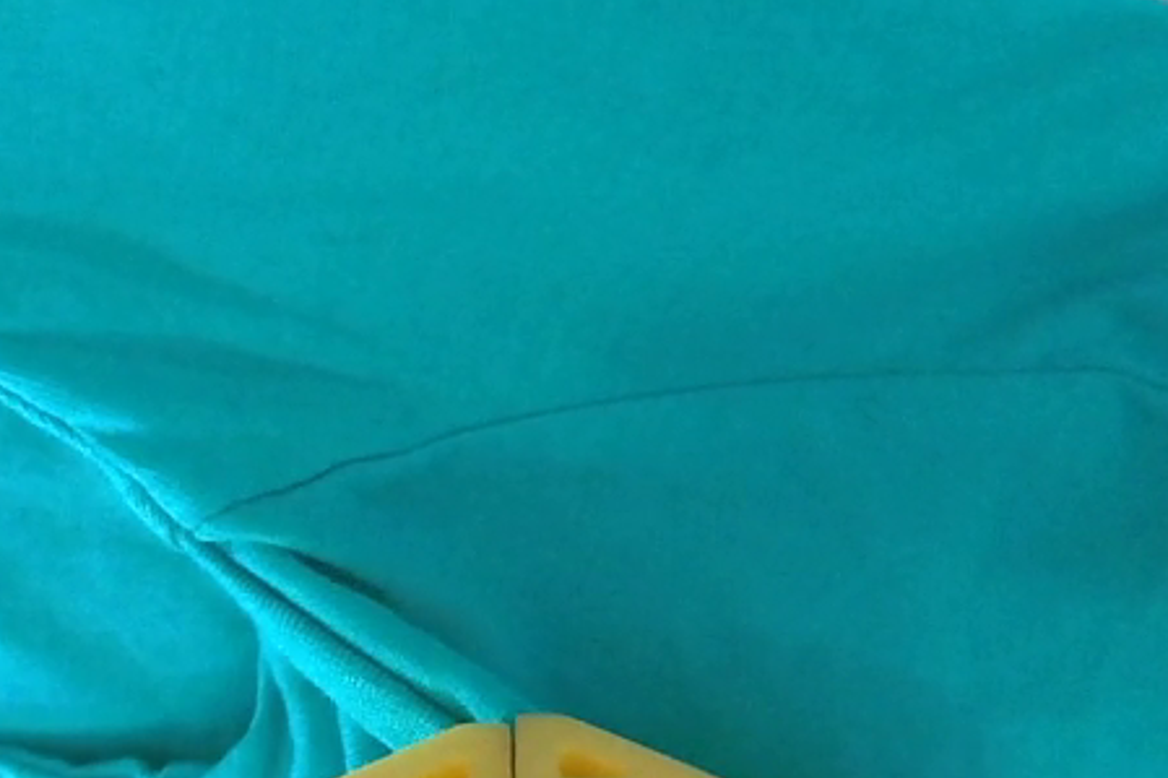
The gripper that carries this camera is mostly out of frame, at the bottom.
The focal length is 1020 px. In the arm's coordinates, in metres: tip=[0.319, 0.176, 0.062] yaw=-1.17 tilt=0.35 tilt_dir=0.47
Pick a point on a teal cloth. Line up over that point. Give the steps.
Teal cloth: pixel (331, 261)
Spot straight below the gripper: (516, 641)
Error right in the picture ≈ -0.022 m
Error up in the picture ≈ 0.048 m
Picture right, in the arm's axes = (cos(yaw), sin(yaw)) = (cos(-1.17), sin(-1.17)) = (0.390, -0.921)
Picture up, in the arm's axes = (-sin(yaw), cos(yaw)) = (0.921, 0.390)
Move = error right · picture right + error up · picture up = -0.022 · (0.390, -0.921) + 0.048 · (0.921, 0.390) = (0.036, 0.039) m
Goal = tip + move = (0.319, 0.176) + (0.036, 0.039) = (0.355, 0.215) m
Length of the move = √(0.036² + 0.039²) = 0.053 m
Already lined up (within 0.02 m)? 0.053 ≥ 0.02, so no
